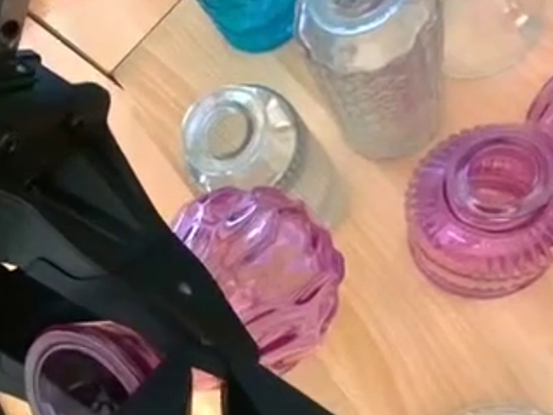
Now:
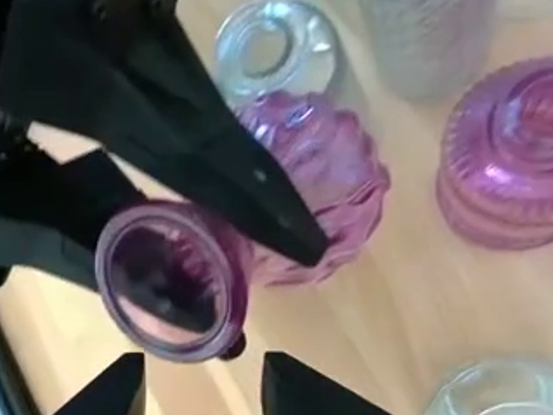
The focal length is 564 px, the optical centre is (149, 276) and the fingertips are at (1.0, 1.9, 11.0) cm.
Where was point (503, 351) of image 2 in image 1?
[490, 401]
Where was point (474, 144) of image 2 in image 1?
[433, 210]
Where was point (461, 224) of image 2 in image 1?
[436, 277]
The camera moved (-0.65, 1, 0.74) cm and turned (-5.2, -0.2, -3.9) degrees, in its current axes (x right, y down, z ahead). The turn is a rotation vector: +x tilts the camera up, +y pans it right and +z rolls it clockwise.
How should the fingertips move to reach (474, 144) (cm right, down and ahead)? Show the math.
In image 1: (433, 210)
Lens distortion: small
Corrected for the turn = (433, 210) rotated by (5.2, 0.2, 3.9) degrees = (445, 177)
Disparity in y = 177 - 144 = 33 px
Pixels from centre = 177 - 276 = -99 px
Depth = (focal length * move down - pixels from centre * move ahead) / disparity = (564 * 1 - (-99) * 0.74) / 33 = (564 - (-73.26)) / 33 = 637.26 / 33 = 19.3 cm
Right of the camera ≈ 11.3 cm
Down from the camera ≈ -4.6 cm
From the fingertips = (right, down, depth) - fingertips = (11.3, -4.6, 19.3) - (1.0, 1.9, 11.0) = (10.3, -6.5, 8.3) cm
Would closing now pinch that exact spot? no
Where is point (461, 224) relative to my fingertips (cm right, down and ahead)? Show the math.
In image 1: (436, 277)
Lens distortion: small
Corrected for the turn = (436, 277) rotated by (5.2, 0.2, 3.9) degrees = (440, 245)
Disparity in x = 440 - 461 = -21 px
Pixels from centre = 440 - 149 = 291 px
Depth = (focal length * move right - pixels from centre * move ahead) / disparity = (564 * (-0.65) - 291 * 0.74) / (-21) = (-366.6 - 215.34) / (-21) = -581.94 / (-21) = 27.7 cm
Right of the camera ≈ 15.5 cm
Down from the camera ≈ -2.6 cm
From the fingertips = (right, down, depth) - fingertips = (15.5, -2.6, 27.7) - (1.0, 1.9, 11.0) = (14.5, -4.5, 16.7) cm
Would closing now pinch that exact spot? no
